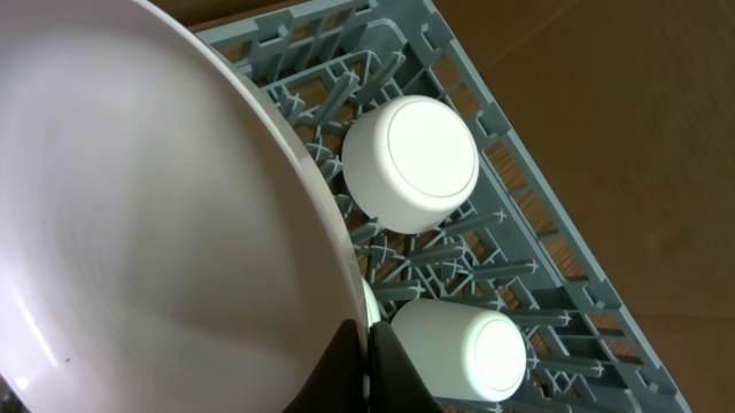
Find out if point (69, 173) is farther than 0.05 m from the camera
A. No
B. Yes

B. Yes

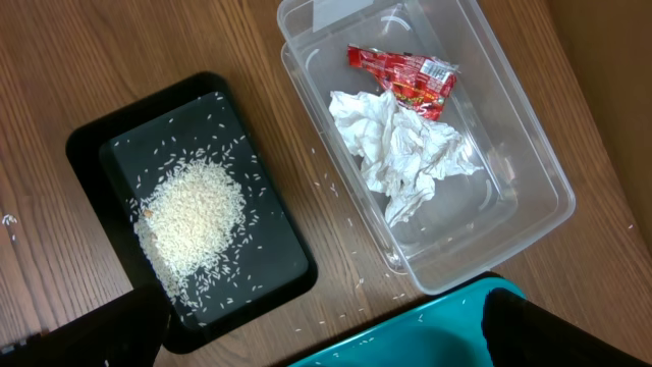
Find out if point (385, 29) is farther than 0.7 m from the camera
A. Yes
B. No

B. No

